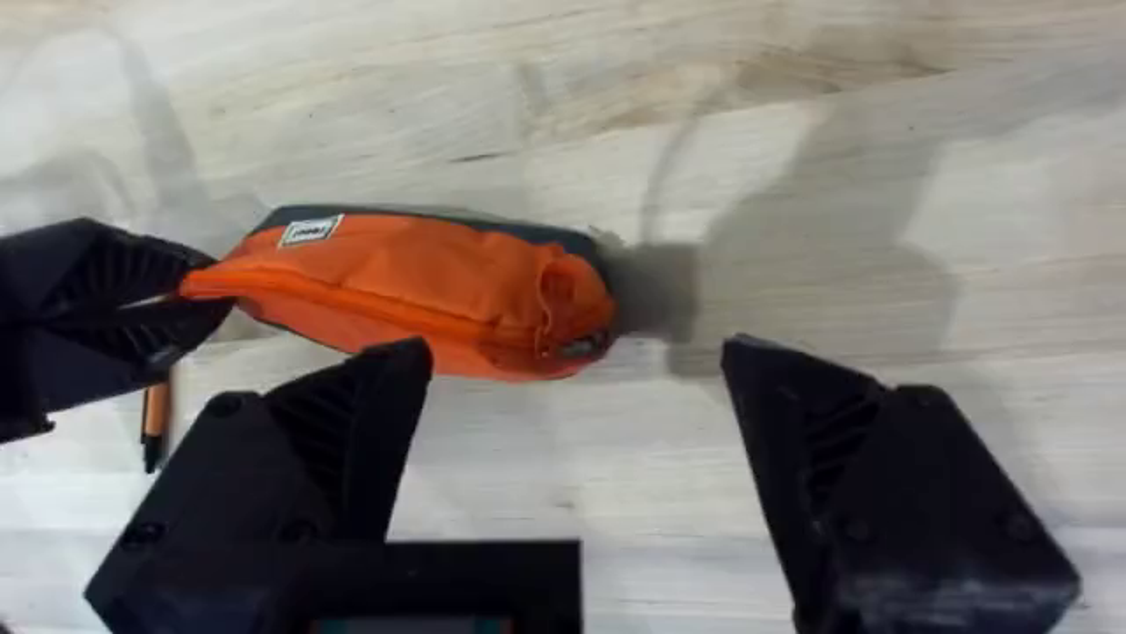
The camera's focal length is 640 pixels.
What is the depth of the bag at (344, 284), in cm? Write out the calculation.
Real size ≈ 20.4 cm
Edges: (199, 269), (612, 312)
Apparent size = √((612 − 199)² + (312 − 269)²) = 415 px
Depth = focal length × real size ÷ apparent size = 640 × 20.4 ÷ 415 = 31.5 cm
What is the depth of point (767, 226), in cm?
32.6
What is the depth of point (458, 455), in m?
0.403
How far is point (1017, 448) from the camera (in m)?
0.315
